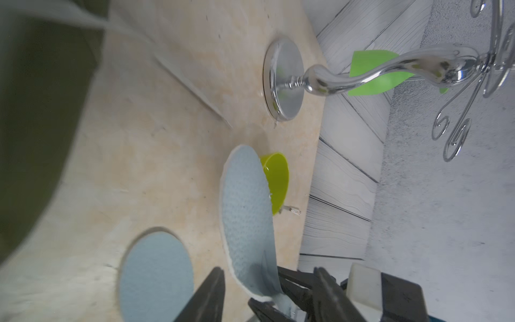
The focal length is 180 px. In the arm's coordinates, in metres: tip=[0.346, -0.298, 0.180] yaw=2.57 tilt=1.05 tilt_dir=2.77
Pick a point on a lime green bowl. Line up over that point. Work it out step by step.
Lime green bowl: at (274, 161)
Spot straight below the gripper: (117, 198)
Gap right in the picture ≈ 0.240 m
Gap up in the picture ≈ -0.014 m, after correcting for the viewing angle (in raw pixels, the point is above the landing spot)
Picture right, in the arm's axes = (cos(yaw), sin(yaw)) = (cos(2.57), sin(2.57)) = (-0.841, 0.541)
Picture up, in the arm's axes = (-sin(yaw), cos(yaw)) = (-0.541, -0.841)
Move = gap right × picture right + gap up × picture up = 0.240 × (-0.841, 0.541) + (-0.014) × (-0.541, -0.841) = (-0.194, 0.142) m
New position = tip + move = (0.346, -0.298) + (-0.194, 0.142) = (0.152, -0.156) m
Length of the move = √((-0.194)² + 0.142²) = 0.240 m
Lined up before the move (within 0.02 m)? 0.240 ≥ 0.02, so no
